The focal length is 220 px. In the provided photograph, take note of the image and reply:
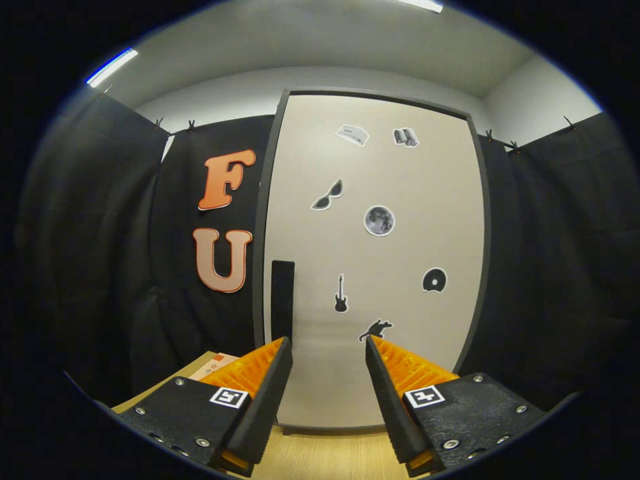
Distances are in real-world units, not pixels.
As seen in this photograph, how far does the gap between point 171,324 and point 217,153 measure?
896 millimetres

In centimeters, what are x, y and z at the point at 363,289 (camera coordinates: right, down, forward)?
(5.8, 7.6, 28.1)

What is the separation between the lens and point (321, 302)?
11.23 inches

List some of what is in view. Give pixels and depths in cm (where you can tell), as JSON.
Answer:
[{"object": "cardboard box", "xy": [210, 367], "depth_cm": 45.3}, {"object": "wooden floor", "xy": [323, 456]}, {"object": "tall pale shoe cabinet door", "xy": [376, 253], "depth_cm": 28.4}]

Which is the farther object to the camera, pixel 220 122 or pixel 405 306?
pixel 220 122

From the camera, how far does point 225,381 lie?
0.245 feet

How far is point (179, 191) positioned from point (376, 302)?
971mm

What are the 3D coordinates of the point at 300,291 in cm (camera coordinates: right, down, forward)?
(-2.7, 8.0, 28.8)

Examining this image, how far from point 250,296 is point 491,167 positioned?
1233 mm

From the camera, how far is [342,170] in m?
0.296

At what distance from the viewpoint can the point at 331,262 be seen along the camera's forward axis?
0.945 feet

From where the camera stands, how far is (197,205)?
0.816 meters

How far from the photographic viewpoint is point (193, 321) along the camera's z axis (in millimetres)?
764

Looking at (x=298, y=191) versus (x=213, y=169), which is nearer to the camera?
(x=298, y=191)

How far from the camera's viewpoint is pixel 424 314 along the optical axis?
0.271 m

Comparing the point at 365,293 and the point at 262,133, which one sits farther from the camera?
the point at 262,133

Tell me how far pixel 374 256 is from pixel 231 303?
0.683m

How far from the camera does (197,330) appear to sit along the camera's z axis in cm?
76.0
